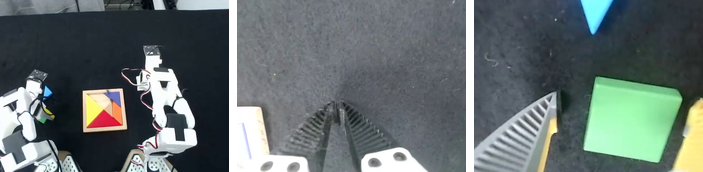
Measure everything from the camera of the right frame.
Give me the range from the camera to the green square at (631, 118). ~10.4 centimetres.
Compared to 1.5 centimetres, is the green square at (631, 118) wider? Yes.
